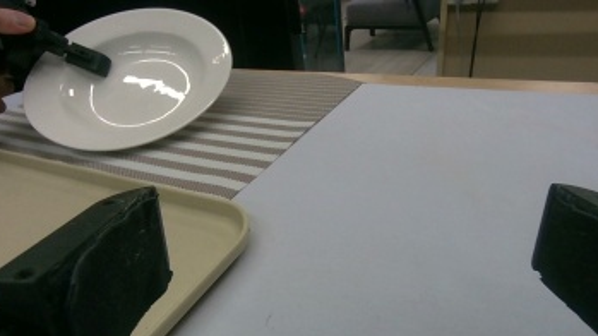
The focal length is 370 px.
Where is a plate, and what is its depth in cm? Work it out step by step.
Location: (124, 78)
Endpoints: (26, 113), (228, 45)
Span in pixels = √((228 − 26)² + (113 − 45)²) = 213 px
Actual span ≈ 21.6 cm
Depth = focal length × actual span ÷ span in pixels = 370 × 21.6 ÷ 213 = 37.5 cm
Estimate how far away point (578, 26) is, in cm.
120.3
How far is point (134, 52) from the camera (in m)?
0.428
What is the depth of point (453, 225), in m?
0.220
